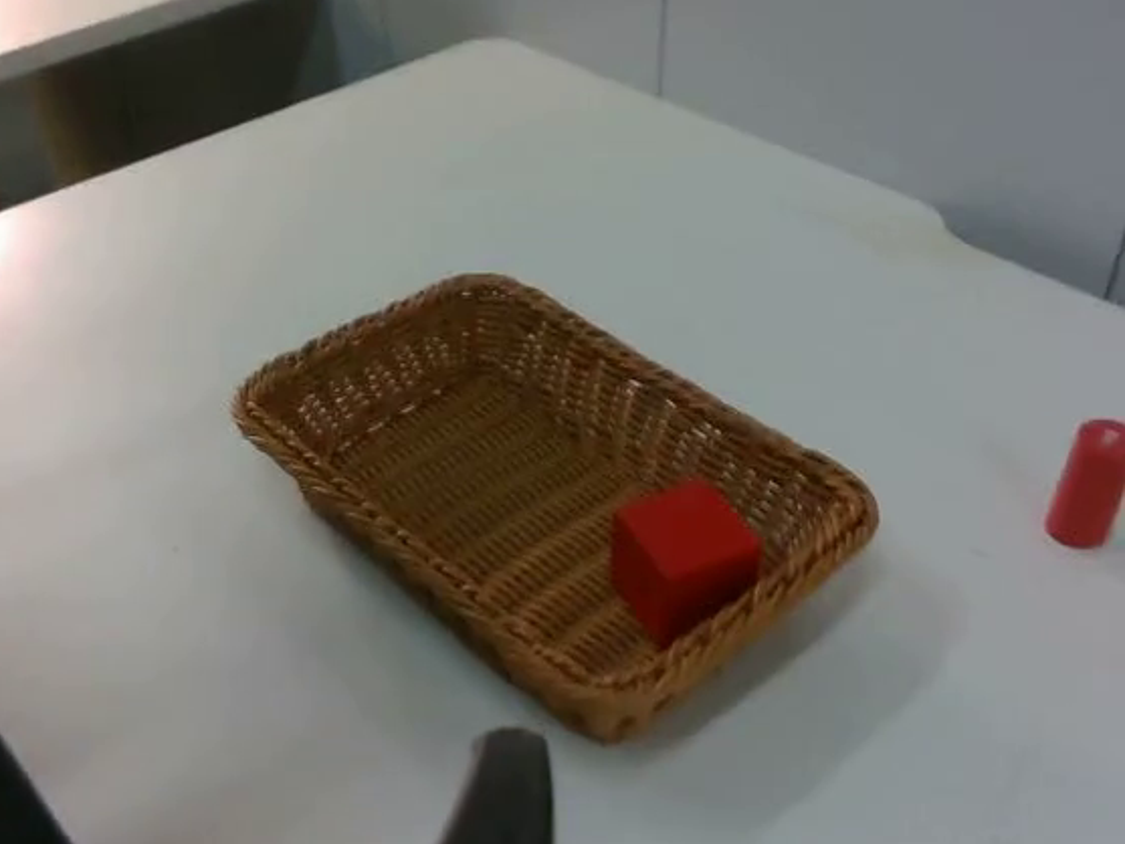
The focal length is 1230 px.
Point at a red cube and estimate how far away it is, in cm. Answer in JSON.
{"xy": [685, 554], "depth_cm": 51.8}
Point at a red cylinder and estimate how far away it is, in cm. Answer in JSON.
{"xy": [1085, 481], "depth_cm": 58.6}
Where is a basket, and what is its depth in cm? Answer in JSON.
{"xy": [340, 396], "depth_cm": 67.1}
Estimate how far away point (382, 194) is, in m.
0.938
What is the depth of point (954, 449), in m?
0.671
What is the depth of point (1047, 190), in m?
0.812
